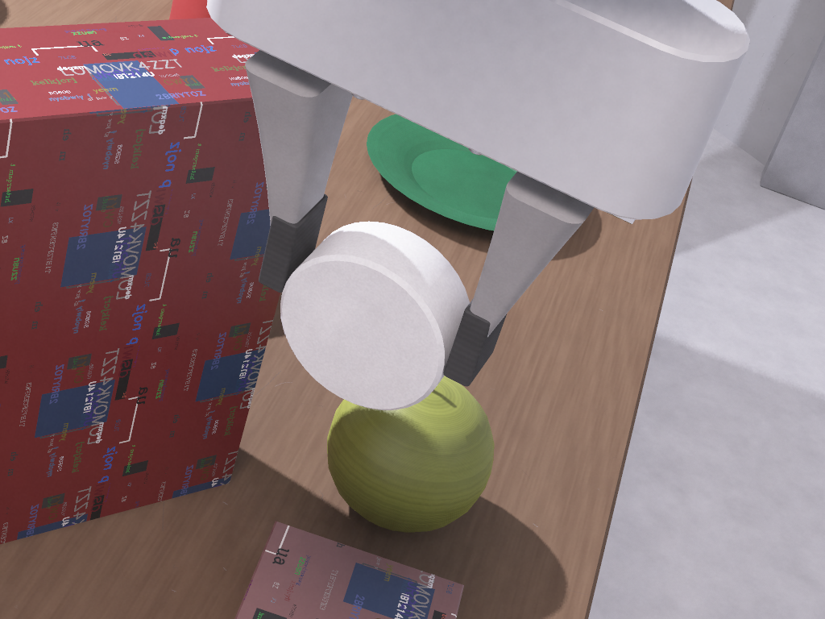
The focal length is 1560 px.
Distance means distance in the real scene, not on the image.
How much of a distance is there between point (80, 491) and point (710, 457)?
1.798 metres

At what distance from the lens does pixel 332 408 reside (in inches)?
30.89

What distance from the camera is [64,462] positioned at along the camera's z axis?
64.1 centimetres

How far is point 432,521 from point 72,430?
0.166 meters

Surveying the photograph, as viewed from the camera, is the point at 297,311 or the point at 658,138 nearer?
the point at 658,138

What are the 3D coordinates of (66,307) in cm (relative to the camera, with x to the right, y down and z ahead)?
(-13.1, -0.1, 59.0)

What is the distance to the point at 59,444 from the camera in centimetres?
63.3

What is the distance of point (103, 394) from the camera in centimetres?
63.1

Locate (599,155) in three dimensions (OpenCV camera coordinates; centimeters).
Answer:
(4.5, -3.7, 37.5)

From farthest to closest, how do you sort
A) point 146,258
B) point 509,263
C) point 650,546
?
point 650,546
point 146,258
point 509,263

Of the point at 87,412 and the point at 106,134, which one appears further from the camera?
the point at 87,412

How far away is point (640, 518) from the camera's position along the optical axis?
2184 mm

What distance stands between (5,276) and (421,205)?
1.368 feet

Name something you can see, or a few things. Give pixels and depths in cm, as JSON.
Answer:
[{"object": "cylinder", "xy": [374, 315], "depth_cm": 44.1}]

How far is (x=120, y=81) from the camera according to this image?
56.6 centimetres

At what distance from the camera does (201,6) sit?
1.060 metres

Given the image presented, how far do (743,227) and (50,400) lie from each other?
2.523 metres

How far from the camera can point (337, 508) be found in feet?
2.374
